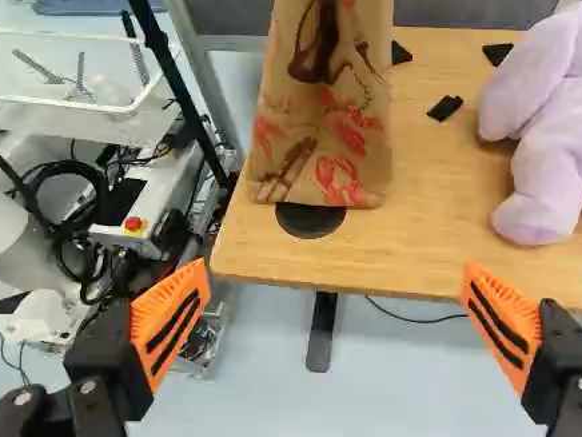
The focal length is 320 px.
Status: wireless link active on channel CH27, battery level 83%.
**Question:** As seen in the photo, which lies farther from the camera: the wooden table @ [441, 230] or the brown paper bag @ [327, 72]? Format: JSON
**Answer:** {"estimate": "wooden table"}

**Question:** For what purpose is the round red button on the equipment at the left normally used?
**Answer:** A red button of this kind is normally used to stop a machine quickly in an emergency.

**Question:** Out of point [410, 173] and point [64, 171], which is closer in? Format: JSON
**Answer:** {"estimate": "point [410, 173]"}

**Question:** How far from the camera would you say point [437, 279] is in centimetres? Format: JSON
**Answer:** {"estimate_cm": 34.8}

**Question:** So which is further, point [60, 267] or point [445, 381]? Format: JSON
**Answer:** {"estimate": "point [445, 381]"}

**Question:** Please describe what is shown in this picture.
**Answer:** The picture shows two orange and black gripper fingers in front of a table that holds a printed brown bag, a pale purple plush toy and several small black pieces, with a cart of cables and equipment to the left.

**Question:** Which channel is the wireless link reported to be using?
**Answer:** Channel CH27.

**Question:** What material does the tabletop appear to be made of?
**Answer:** The tabletop appears to be made of light-coloured wood.

